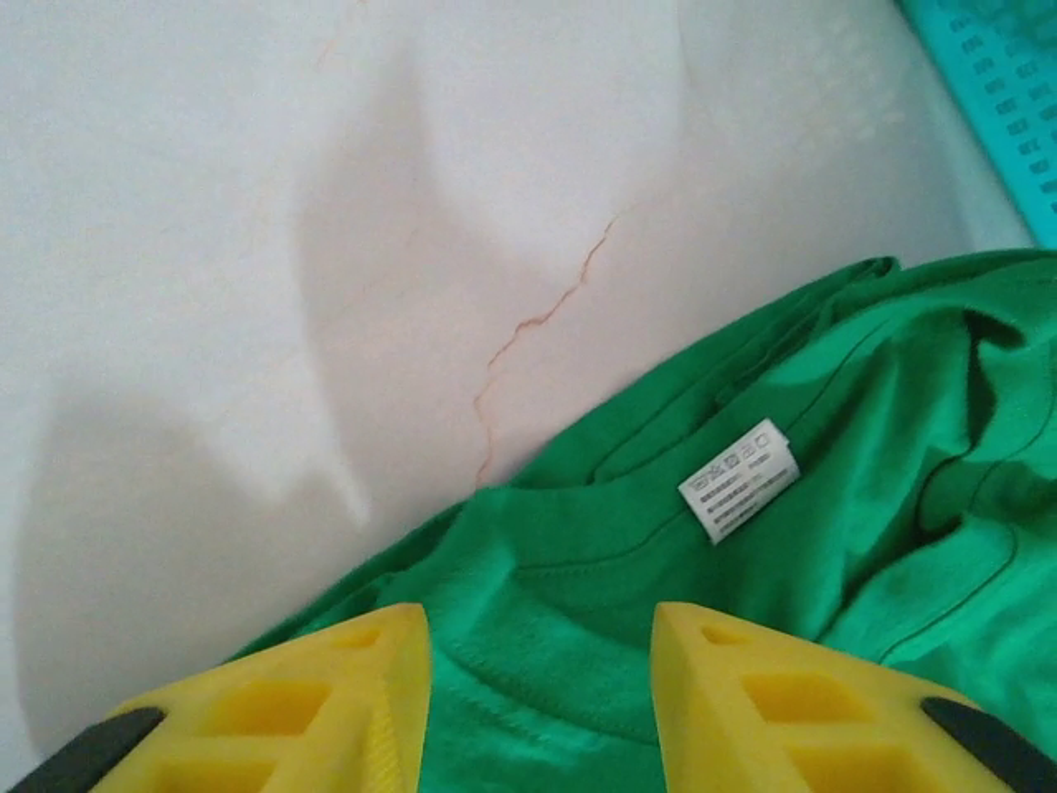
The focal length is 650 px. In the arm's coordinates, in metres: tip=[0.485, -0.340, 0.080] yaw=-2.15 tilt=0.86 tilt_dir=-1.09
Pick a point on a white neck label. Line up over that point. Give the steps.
White neck label: at (739, 481)
Where the gripper would land: (436, 621)
Offset right in the picture ≈ 0.084 m
Offset up in the picture ≈ 0.032 m
Picture right, in the arm's axes = (cos(yaw), sin(yaw)) = (cos(-2.15), sin(-2.15)) = (-0.547, -0.837)
Picture up, in the arm's axes = (-sin(yaw), cos(yaw)) = (0.837, -0.547)
Move = offset right × picture right + offset up × picture up = 0.084 × (-0.547, -0.837) + 0.032 × (0.837, -0.547) = (-0.019, -0.088) m
Goal = tip + move = (0.485, -0.340) + (-0.019, -0.088) = (0.466, -0.428) m
Distance to move = √((-0.019)² + (-0.088)²) = 0.090 m
Lined up before moving (within 0.02 m)? 0.090 ≥ 0.02, so no
